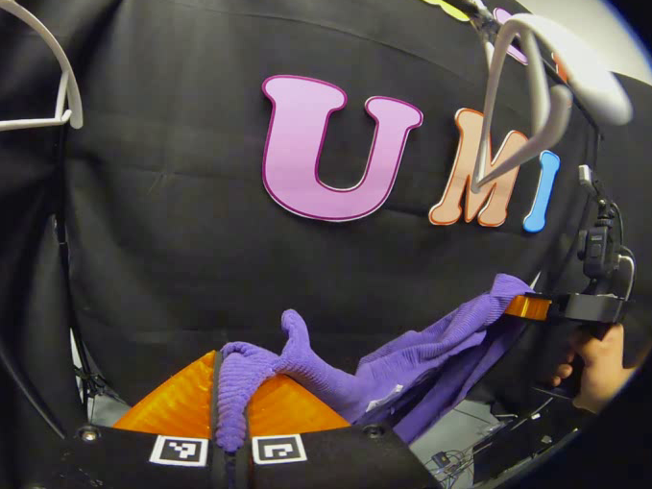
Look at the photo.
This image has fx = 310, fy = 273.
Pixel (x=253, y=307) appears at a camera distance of 59.1 cm.
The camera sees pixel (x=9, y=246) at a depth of 25.5 cm.
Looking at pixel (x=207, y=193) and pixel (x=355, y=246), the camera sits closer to pixel (x=207, y=193).
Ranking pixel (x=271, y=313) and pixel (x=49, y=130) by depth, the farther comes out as pixel (x=271, y=313).
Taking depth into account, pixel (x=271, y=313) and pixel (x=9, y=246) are 50.2 cm apart.
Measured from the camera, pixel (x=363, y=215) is 60.2 cm away.
